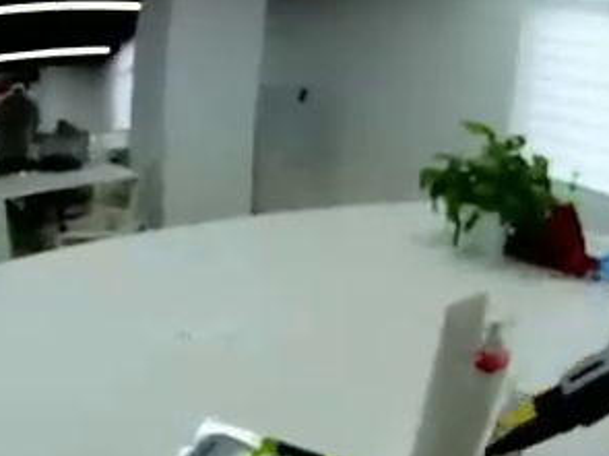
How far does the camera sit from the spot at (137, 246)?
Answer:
1.00 m
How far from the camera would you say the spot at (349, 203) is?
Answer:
3.46 m
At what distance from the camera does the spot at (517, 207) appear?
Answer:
0.99 m
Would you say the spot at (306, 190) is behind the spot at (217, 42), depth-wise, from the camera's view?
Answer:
yes
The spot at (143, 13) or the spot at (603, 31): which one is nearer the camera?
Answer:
the spot at (603, 31)
